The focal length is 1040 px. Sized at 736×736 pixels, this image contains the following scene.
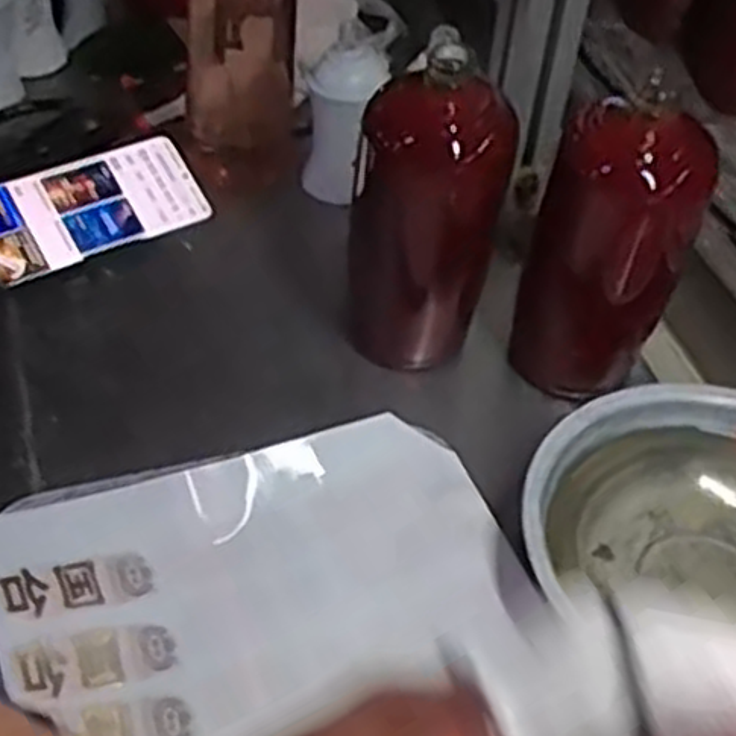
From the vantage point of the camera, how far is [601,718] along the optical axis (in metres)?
0.152

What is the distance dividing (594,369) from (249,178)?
300 mm

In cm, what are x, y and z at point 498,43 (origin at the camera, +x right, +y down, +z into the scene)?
(8.3, -20.8, 68.2)

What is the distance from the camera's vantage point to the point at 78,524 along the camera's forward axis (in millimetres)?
510

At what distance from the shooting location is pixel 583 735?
15.2cm

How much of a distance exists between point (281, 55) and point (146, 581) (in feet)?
1.299

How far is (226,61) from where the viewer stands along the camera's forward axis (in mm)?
730

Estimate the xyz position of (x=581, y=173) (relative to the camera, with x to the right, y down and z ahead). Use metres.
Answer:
(0.110, -0.100, 0.550)

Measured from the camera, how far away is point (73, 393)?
0.596 meters

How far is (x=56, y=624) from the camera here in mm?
477

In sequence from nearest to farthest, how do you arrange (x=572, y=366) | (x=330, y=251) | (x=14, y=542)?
(x=14, y=542) < (x=572, y=366) < (x=330, y=251)

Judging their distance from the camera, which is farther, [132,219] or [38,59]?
[38,59]

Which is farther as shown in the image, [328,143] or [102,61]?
[102,61]

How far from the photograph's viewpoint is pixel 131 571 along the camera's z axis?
0.506 meters

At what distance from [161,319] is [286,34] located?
0.221m

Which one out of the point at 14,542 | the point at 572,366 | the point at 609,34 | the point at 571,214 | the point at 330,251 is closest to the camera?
the point at 14,542

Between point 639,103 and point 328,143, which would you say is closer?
point 639,103

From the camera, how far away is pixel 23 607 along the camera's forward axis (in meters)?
0.475

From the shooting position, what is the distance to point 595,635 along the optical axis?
158 millimetres

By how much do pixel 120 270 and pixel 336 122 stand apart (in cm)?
18.2

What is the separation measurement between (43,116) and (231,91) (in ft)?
0.476

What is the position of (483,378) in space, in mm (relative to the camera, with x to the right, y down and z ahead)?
(71, 7, 648)

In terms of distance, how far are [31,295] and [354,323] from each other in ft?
0.667
